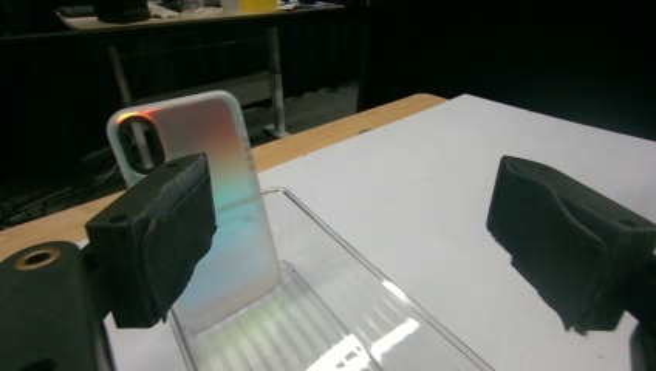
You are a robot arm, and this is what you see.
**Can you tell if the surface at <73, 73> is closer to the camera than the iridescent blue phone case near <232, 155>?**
no

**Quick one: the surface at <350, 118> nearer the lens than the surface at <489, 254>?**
no

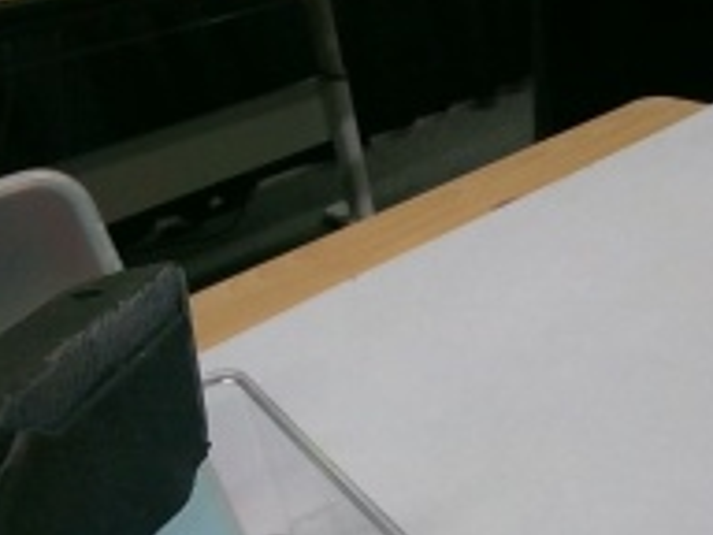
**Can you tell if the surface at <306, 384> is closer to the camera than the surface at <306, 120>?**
yes

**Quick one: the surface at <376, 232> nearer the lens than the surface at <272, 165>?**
yes

